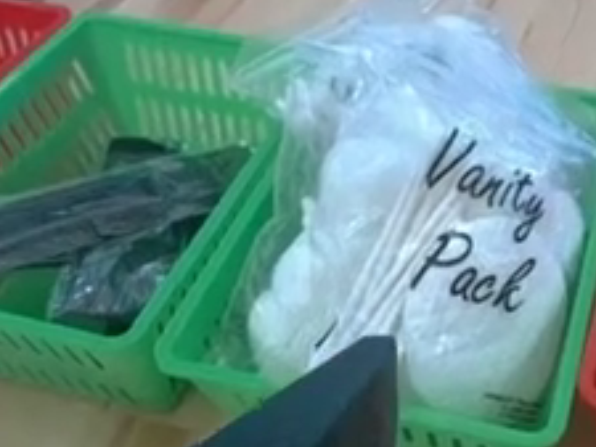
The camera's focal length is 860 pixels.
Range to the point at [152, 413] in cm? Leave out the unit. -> 30.5
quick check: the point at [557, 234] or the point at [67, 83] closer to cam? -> point at [557, 234]
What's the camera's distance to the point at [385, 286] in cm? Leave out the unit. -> 22.6
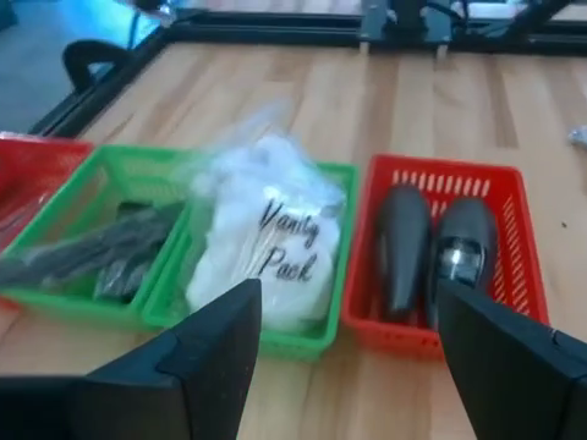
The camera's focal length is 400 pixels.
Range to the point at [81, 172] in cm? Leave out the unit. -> 33.8
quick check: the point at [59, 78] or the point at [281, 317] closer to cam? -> point at [281, 317]
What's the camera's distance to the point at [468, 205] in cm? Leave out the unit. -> 28.5
